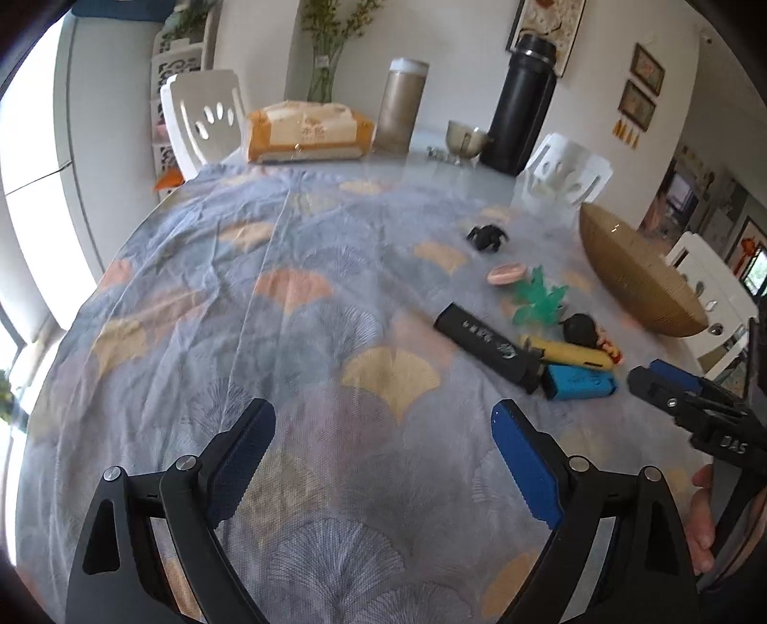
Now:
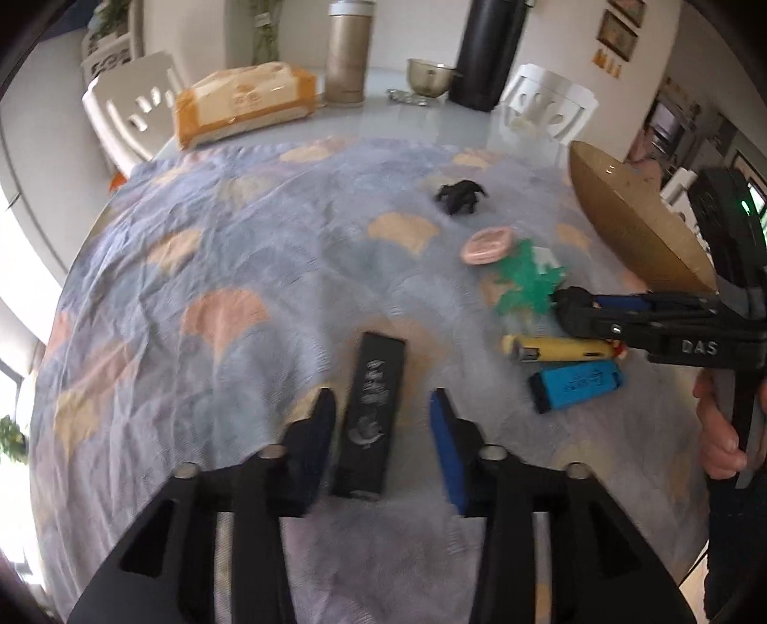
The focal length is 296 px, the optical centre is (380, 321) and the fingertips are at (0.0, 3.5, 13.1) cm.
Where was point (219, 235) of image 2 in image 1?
[291, 231]
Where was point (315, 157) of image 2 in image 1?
[369, 191]
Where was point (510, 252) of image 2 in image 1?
[526, 279]
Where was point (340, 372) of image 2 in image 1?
[391, 341]
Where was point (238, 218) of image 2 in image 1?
[307, 222]
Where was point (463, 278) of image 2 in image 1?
[486, 296]
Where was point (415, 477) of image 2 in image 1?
[446, 428]
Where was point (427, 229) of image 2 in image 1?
[459, 258]
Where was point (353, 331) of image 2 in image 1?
[401, 316]
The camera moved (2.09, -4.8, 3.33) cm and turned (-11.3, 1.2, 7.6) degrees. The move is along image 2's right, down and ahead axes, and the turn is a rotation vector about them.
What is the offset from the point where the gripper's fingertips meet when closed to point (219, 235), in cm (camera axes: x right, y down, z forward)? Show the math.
In image 1: (291, 231)
Lens distortion: too large to triangulate
Estimated depth: about 18.0 cm
Right of the camera: about -11.3 cm
Down from the camera: about -6.0 cm
Offset = (right, down, depth) - fingertips = (-11.3, -6.0, 18.0) - (0.0, 3.5, 13.1) = (-11.3, -9.5, 4.9) cm
Between the fingers? no
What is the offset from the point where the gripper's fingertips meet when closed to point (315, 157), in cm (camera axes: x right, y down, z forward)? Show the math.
In image 1: (369, 191)
Lens distortion: too large to triangulate
Estimated depth: about 25.2 cm
Right of the camera: about -6.3 cm
Down from the camera: about -16.0 cm
Offset = (right, down, depth) - fingertips = (-6.3, -16.0, 25.2) - (0.0, 3.5, 13.1) = (-6.3, -19.5, 12.1) cm
Between the fingers? no
